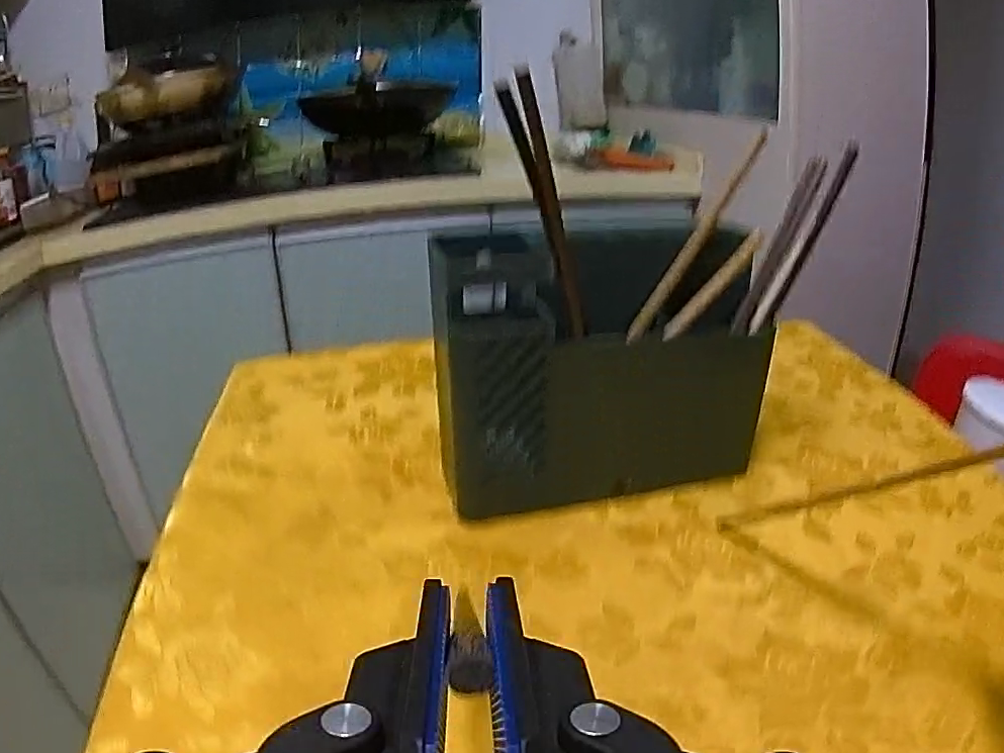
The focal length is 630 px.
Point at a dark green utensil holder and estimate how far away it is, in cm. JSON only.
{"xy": [547, 418], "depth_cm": 35.2}
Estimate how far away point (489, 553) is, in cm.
36.0
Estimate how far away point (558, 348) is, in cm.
32.8
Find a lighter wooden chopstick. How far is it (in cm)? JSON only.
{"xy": [738, 263], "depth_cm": 30.6}
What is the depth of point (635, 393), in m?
0.353
